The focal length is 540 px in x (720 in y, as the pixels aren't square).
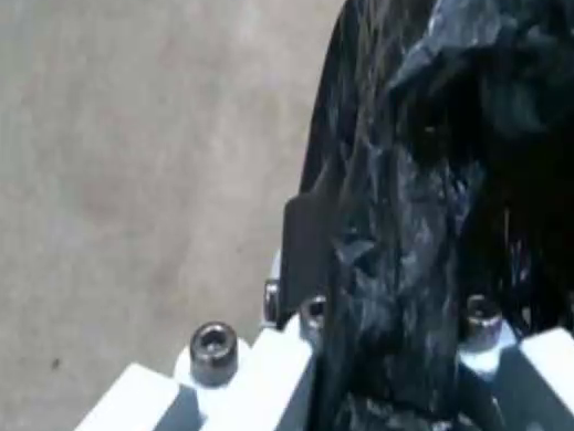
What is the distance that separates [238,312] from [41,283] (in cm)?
16.2

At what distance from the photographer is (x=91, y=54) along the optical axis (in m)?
0.554

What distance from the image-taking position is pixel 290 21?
631 millimetres

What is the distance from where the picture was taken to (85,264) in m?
0.470

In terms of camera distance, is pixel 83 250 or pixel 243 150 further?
pixel 243 150

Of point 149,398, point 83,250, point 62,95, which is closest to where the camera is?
point 149,398

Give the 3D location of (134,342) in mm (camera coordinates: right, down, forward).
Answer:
(-123, 77, 453)

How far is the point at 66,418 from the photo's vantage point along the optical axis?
421mm

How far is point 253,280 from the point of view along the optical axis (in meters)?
0.496

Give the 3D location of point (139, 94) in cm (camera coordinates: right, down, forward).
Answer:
(-14.6, -9.1, 54.8)

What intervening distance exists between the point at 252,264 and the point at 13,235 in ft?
0.662

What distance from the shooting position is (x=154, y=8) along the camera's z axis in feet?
1.952

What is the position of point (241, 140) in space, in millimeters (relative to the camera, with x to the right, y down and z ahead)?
(-44, -57, 552)

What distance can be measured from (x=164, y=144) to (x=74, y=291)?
135 mm

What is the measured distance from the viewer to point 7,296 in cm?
44.7

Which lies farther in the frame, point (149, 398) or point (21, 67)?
point (21, 67)

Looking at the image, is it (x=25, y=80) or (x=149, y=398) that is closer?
(x=149, y=398)

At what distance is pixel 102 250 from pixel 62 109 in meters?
0.120

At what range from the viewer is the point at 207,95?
1.854 feet

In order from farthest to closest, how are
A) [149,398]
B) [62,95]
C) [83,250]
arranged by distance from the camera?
1. [62,95]
2. [83,250]
3. [149,398]

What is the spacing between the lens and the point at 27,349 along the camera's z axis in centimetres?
43.4

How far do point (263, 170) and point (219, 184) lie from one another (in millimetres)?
46
